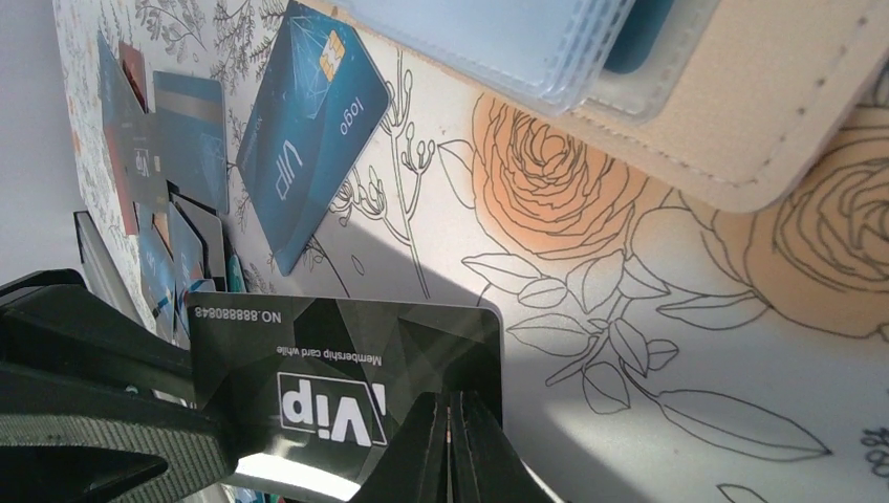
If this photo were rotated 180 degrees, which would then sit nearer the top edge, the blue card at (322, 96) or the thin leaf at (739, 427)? the thin leaf
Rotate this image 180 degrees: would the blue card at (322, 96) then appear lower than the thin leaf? yes
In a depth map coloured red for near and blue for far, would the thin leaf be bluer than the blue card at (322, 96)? no
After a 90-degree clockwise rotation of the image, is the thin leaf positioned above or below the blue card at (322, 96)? below
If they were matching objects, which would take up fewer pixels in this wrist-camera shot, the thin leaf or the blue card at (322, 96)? the blue card
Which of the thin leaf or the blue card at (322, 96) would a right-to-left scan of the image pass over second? the blue card
